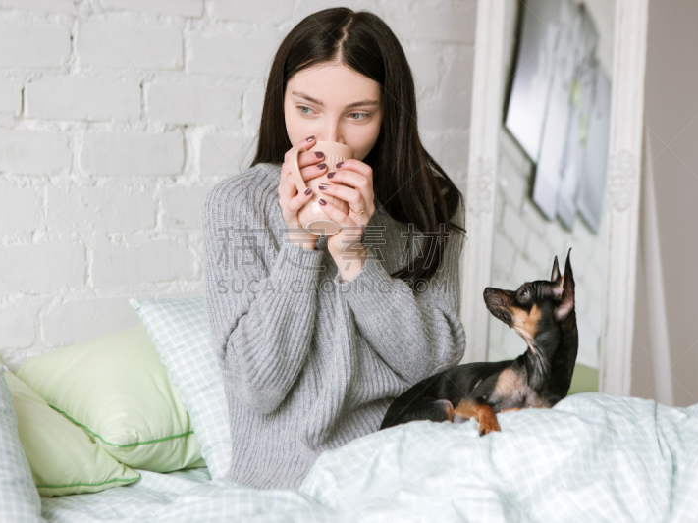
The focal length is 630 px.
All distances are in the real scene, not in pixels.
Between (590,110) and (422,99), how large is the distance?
48cm

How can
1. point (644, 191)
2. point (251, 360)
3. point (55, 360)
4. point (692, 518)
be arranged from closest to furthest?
point (692, 518), point (251, 360), point (55, 360), point (644, 191)

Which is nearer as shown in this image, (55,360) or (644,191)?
(55,360)

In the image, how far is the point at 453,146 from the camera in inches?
78.7

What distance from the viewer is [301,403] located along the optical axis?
3.45 ft

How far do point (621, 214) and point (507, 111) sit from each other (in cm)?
44

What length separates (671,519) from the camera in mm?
702

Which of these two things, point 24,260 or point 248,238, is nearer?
point 248,238

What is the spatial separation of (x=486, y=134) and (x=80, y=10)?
3.70 ft

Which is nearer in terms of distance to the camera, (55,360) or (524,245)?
(55,360)

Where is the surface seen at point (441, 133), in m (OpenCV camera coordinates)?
(0.29, -0.40, 1.96)

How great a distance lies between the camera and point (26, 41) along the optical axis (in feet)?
4.46

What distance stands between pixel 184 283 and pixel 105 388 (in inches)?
18.4

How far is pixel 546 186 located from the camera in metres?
1.80

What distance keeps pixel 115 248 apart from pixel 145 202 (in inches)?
5.3

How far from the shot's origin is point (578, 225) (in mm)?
1744

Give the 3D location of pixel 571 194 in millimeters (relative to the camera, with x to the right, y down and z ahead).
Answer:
(620, -186, 1760)

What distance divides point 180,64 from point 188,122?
0.14 metres

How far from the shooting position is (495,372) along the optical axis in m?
0.90

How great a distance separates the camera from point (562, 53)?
1.78m

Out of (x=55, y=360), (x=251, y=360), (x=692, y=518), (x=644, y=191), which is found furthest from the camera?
(x=644, y=191)

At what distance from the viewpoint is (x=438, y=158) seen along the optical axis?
1.97 meters

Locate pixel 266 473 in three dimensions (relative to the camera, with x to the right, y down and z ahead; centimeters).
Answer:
(-14, 35, 104)
